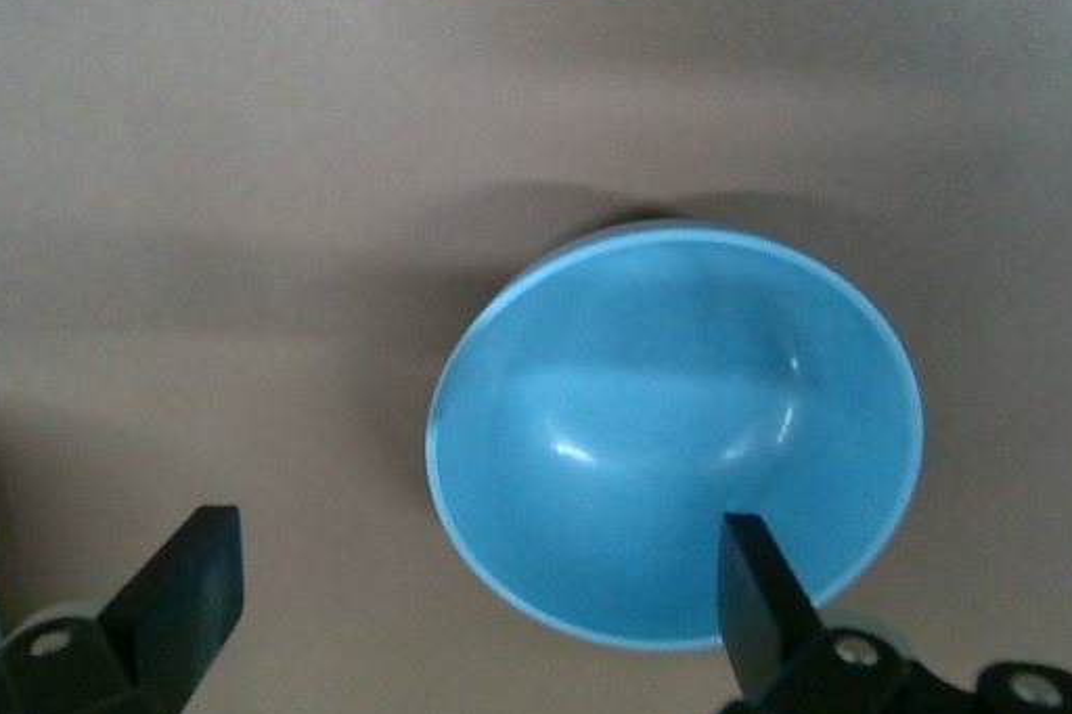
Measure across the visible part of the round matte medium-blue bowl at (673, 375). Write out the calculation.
Actual span: about 13.3 cm
Opposite edges: (444, 522), (898, 344)
Span in pixels = sqrt((898 - 444)^2 + (522 - 344)^2) = 488 px
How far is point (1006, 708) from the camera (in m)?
0.092
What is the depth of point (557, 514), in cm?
26.9
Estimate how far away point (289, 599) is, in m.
0.315
